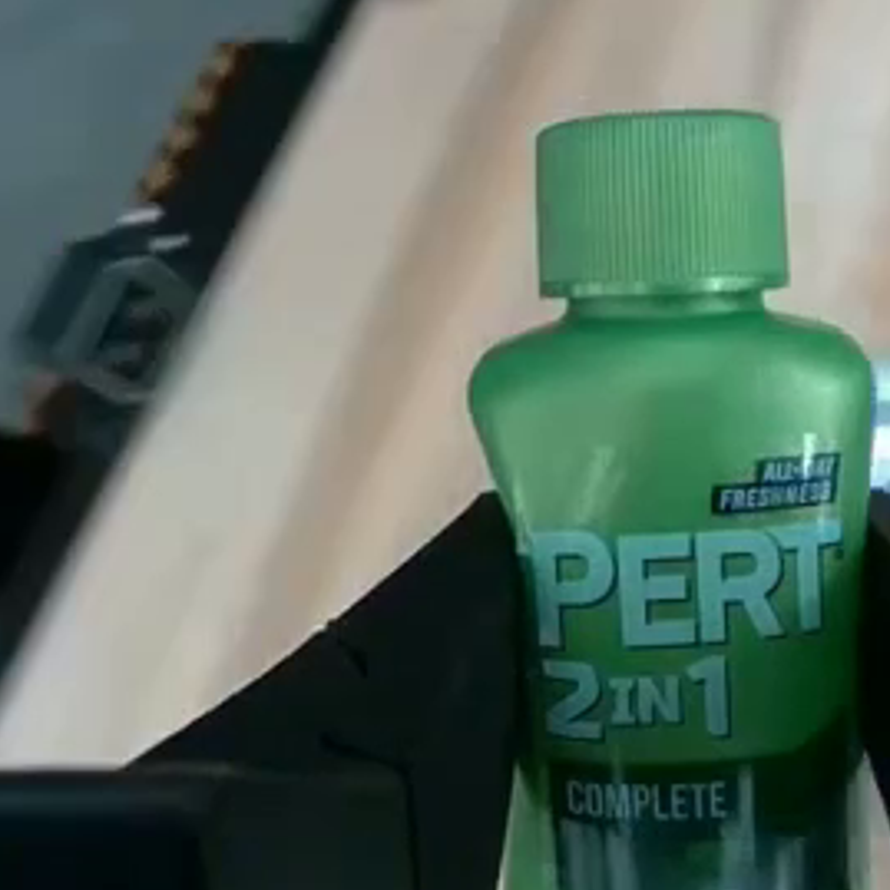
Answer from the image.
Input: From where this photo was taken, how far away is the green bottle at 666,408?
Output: 88 mm.
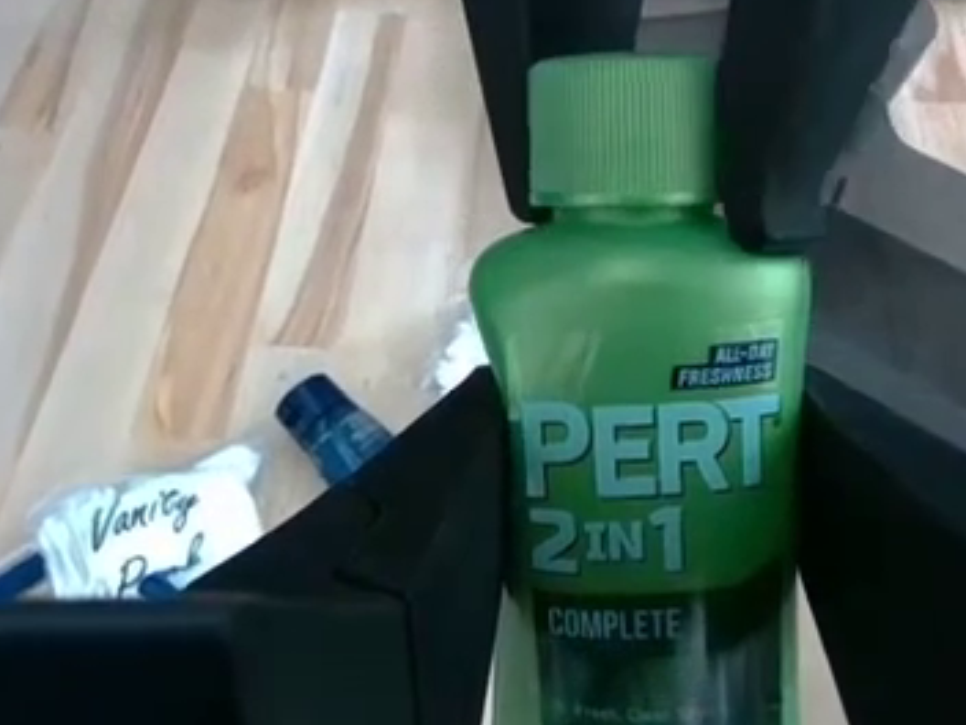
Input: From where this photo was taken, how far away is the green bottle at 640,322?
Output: 88 mm.
